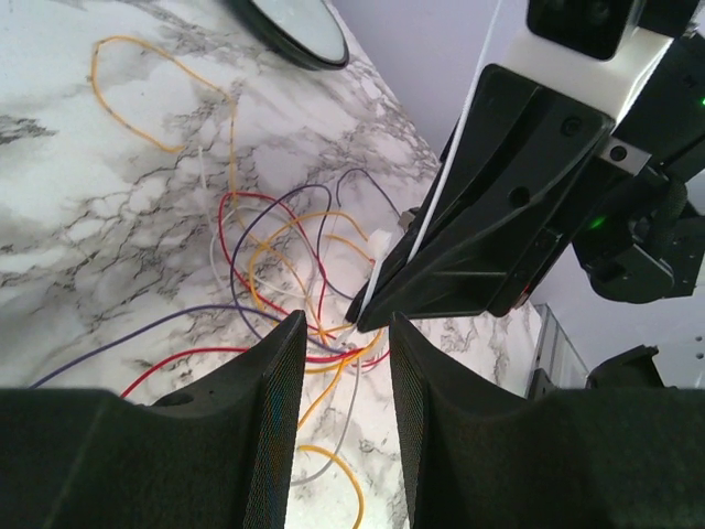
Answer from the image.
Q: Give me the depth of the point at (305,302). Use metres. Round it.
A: 0.31 metres
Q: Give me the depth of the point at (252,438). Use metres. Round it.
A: 0.07 metres
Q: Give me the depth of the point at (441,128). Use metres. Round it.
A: 0.76 metres
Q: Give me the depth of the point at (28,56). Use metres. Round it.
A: 0.24 metres
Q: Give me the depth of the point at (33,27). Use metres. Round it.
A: 0.25 metres
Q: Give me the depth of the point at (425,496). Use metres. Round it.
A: 0.08 metres
